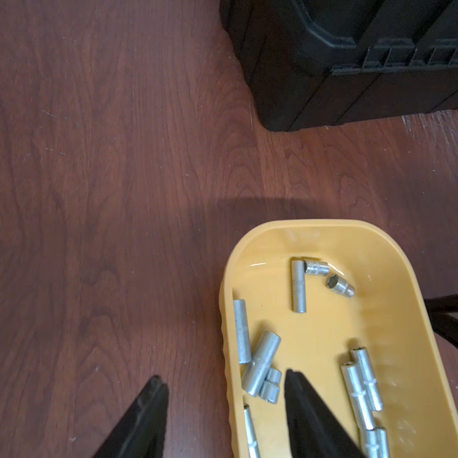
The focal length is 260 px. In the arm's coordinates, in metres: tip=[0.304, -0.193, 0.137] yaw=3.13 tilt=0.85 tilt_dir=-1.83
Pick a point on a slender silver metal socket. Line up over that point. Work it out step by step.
Slender silver metal socket: pixel (263, 355)
Where the gripper would land: (190, 353)
Gap right in the image: about 0.057 m
Gap up in the image: about -0.001 m
Image right, in the arm's axes = (cos(yaw), sin(yaw)) = (cos(3.13), sin(3.13)) = (-1.000, 0.012)
Image up, in the arm's axes = (-sin(yaw), cos(yaw)) = (-0.012, -1.000)
Move = gap right * image right + gap up * image up = 0.057 * (-1.000, 0.012) + (-0.001) * (-0.012, -1.000) = (-0.057, 0.002) m
Target = tip + move = (0.304, -0.193) + (-0.057, 0.002) = (0.247, -0.191) m
Distance to move = sqrt((-0.057)^2 + 0.002^2) = 0.057 m
Lined up to begin with (within 0.02 m)? 0.057 >= 0.02, so no
